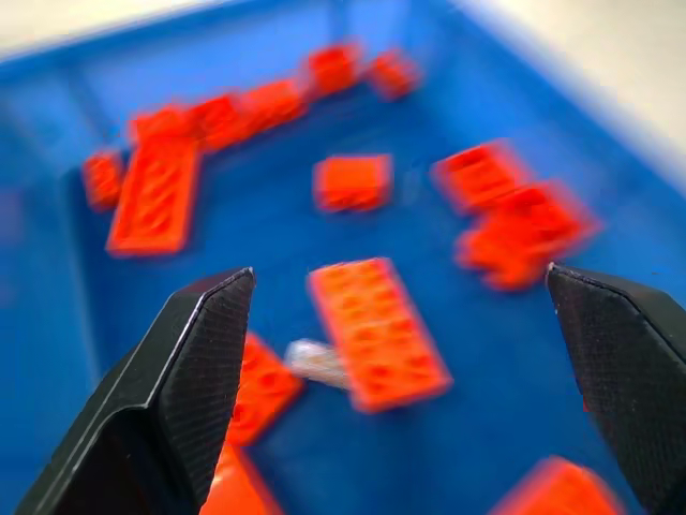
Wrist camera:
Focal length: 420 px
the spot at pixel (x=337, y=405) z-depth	0.161 m
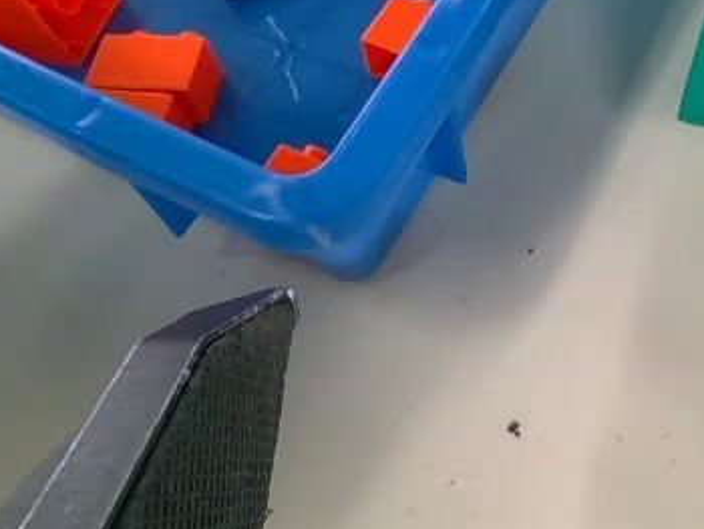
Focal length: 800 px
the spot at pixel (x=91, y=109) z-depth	0.174 m
